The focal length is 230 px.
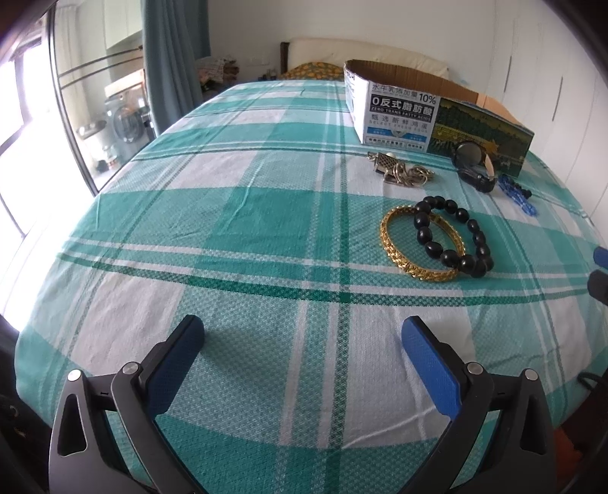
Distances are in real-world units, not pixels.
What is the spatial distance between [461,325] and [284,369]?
0.10 meters

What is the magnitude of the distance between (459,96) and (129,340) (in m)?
0.58

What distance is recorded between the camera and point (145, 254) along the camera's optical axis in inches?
5.59

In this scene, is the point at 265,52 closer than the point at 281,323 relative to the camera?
No

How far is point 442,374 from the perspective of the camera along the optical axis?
6.5 cm

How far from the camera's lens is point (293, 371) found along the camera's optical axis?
0.10m

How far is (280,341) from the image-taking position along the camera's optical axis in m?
0.11

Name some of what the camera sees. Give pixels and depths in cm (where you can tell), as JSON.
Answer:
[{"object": "blue bead chain", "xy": [516, 194]}, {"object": "black bead bracelet", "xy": [467, 262]}, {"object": "plaid bedspread", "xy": [228, 228], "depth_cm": 15.7}, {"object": "open cardboard box", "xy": [399, 114], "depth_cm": 21.5}, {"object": "black watch", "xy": [471, 160], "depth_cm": 22.2}, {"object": "gold bracelet", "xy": [389, 245]}]

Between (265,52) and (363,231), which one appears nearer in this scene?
(363,231)

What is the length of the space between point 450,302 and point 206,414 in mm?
143

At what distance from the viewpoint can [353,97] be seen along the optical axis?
24.7cm

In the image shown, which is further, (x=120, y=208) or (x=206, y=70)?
(x=206, y=70)

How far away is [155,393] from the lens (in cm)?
5.7

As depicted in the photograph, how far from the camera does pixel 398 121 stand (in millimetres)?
222

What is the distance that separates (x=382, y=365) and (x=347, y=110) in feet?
1.30

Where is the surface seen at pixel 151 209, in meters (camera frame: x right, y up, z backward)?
(-0.133, 0.038, -0.176)

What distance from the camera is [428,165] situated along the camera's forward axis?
8.91 inches

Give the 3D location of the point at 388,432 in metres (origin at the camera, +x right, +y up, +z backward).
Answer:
(0.038, -0.080, -0.075)
